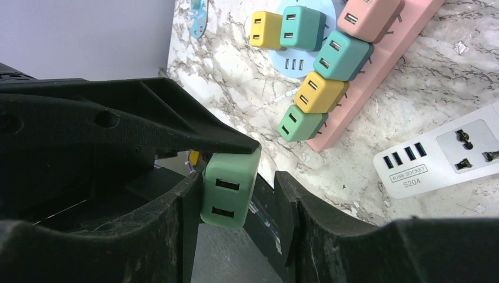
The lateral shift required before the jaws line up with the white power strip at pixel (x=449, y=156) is 172 mm right.
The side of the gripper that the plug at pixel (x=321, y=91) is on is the right.
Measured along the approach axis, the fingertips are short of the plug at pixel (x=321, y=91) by 117 mm.
